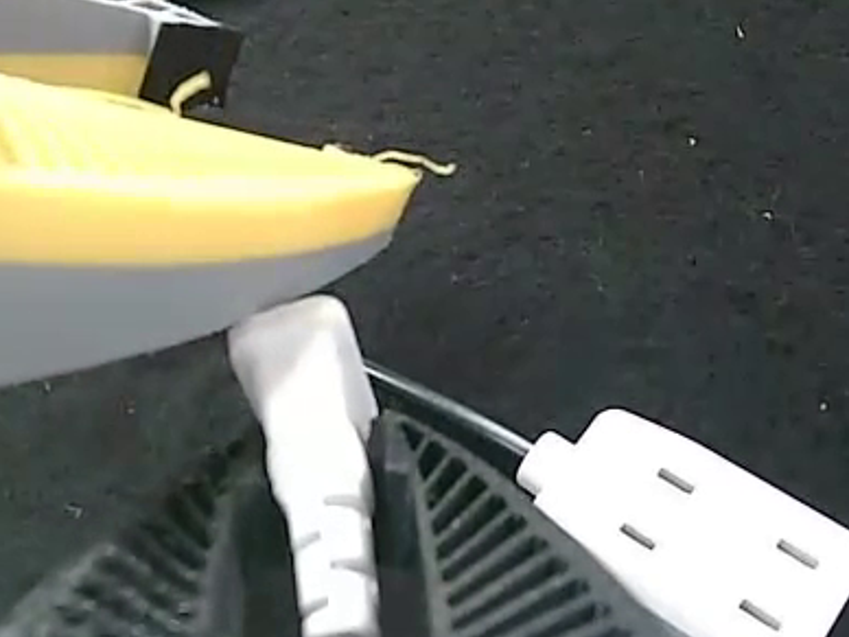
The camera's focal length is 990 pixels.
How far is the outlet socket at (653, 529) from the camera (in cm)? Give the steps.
Actual span: about 5.6 cm
Edges: (528, 453), (826, 636)
Span in pixels = sqrt((826 - 528)^2 + (636 - 453)^2) = 350 px
Distance from the camera = focal length * actual span / span in pixels = 990 * 5.6 / 350 = 15.8 cm
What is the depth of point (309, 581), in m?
0.109
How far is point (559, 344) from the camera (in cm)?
20.5
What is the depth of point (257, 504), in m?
0.113
